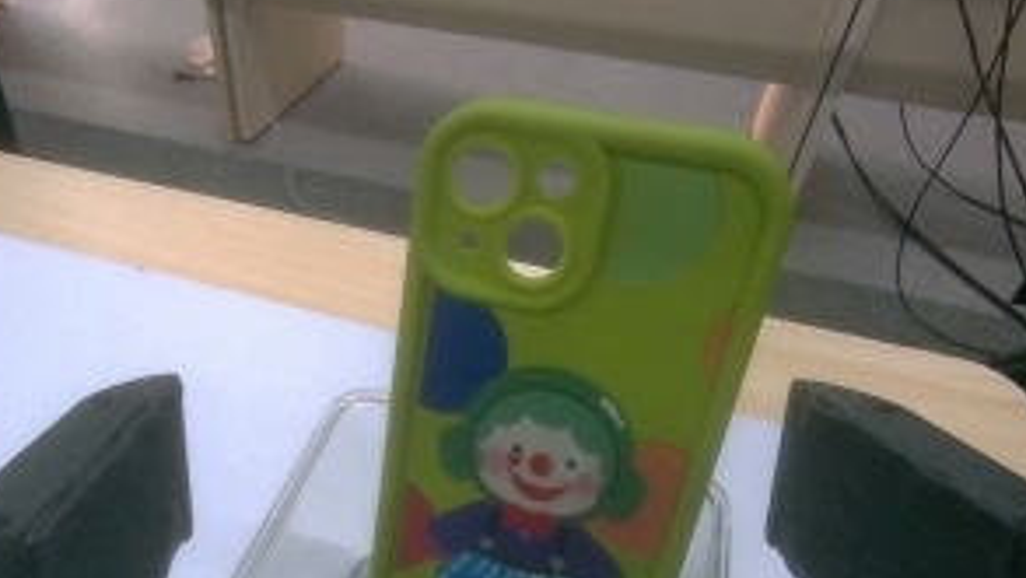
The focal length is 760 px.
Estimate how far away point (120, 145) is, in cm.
177.6
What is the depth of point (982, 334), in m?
1.379
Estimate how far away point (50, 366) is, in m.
0.313
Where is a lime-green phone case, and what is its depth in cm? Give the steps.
Position in the image: (579, 408)
Edges: (396, 357), (720, 445)
Apparent size = √((720 - 396)² + (445 - 357)²) = 336 px
Real size ≈ 7.6 cm
Distance = focal length · real size / apparent size = 760 · 7.6 / 336 = 17.2 cm
